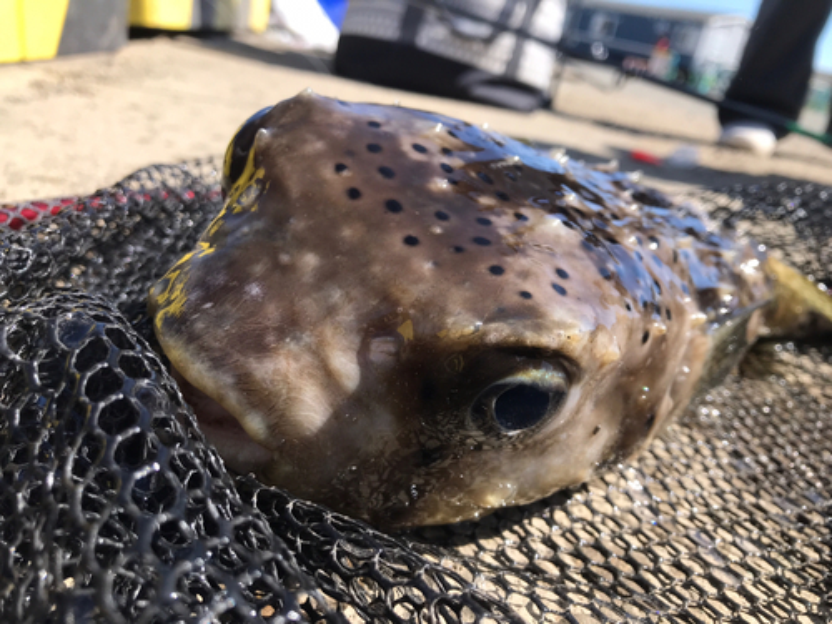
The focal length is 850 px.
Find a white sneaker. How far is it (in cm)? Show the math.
Location: (749, 137)
Opposite edges: (719, 135), (776, 142)
Size in pixels = √((776 - 719)² + (142 - 135)²) = 57 px
Actual size ≈ 14.0 cm
Distance = focal length · actual size / size in pixels = 850 · 14.0 / 57 = 208.8 cm
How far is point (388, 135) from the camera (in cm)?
50.0
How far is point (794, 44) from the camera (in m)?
1.974
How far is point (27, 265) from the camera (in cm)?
51.4
